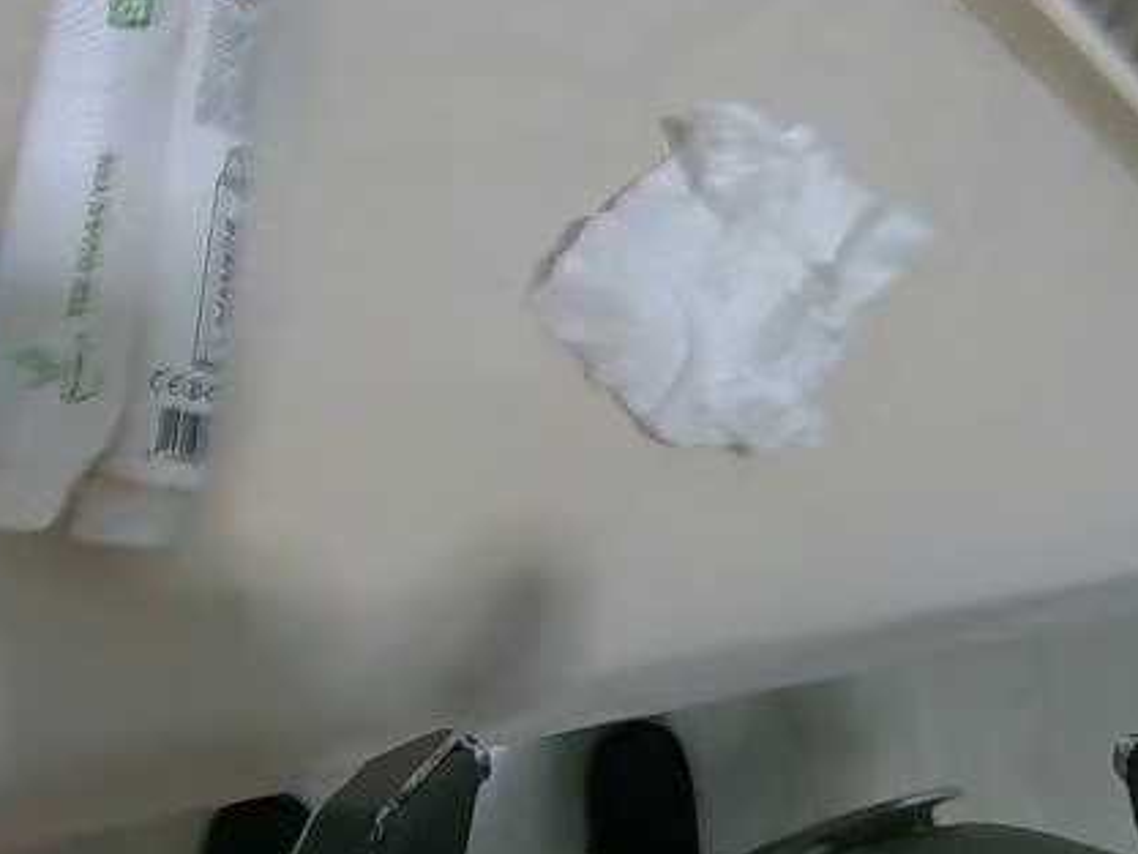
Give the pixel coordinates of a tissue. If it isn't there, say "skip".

721,276

